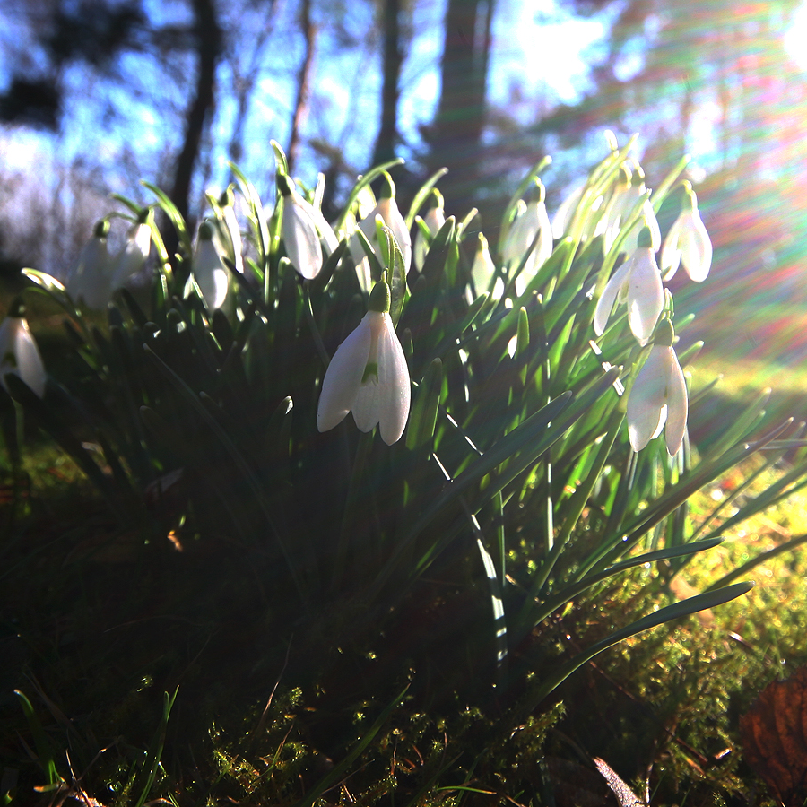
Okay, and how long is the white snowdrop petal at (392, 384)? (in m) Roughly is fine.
0.02
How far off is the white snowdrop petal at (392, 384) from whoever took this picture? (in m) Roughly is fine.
0.14
